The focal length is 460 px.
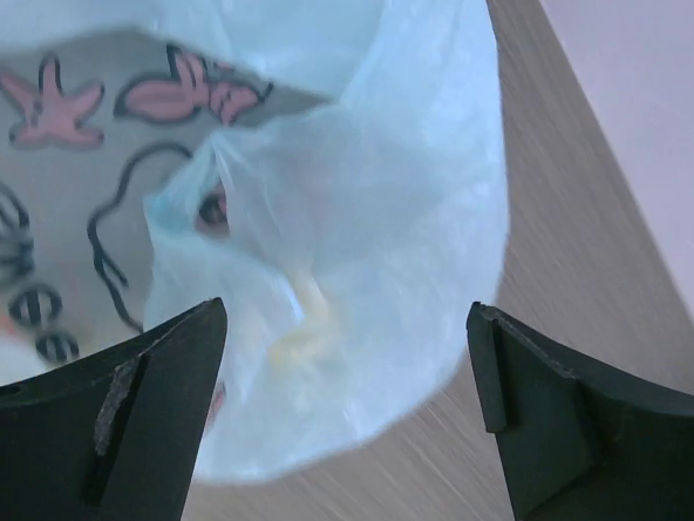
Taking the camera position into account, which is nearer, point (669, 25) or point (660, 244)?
point (669, 25)

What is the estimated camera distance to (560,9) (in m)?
0.372

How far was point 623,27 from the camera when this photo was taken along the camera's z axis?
1.133ft

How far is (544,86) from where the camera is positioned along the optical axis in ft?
1.280

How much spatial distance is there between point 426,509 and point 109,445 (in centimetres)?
41.5

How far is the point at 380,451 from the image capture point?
40.2 cm

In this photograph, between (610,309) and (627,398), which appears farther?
(610,309)

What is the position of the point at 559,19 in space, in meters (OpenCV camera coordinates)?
(0.179, -0.202, 0.378)

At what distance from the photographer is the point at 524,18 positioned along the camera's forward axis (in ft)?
1.230

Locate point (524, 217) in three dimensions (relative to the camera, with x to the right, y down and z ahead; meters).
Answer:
(0.159, -0.038, 0.406)

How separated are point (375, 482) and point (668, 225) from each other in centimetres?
37.2

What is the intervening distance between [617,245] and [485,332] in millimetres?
378

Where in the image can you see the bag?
(331,189)

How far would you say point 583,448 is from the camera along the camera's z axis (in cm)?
7.9

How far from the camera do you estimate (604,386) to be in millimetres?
81

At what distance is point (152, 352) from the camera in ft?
0.326

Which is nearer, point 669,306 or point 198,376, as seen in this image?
point 198,376

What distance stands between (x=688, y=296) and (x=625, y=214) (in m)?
0.133
